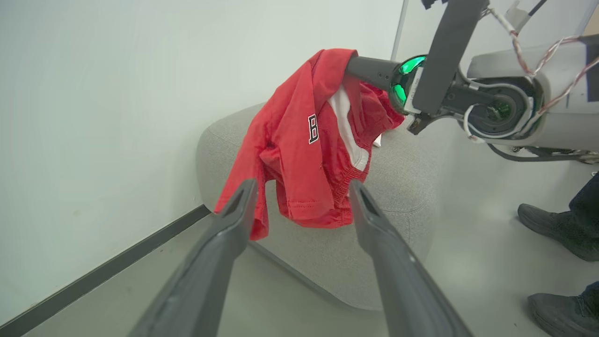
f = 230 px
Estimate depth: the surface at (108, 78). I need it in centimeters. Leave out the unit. 42.1
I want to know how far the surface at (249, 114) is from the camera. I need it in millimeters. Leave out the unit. 589
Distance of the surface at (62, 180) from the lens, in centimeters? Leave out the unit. 41.7
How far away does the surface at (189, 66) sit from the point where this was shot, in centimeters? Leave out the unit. 53.8
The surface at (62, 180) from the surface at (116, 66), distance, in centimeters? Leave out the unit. 24.6
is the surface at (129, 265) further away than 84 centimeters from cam no
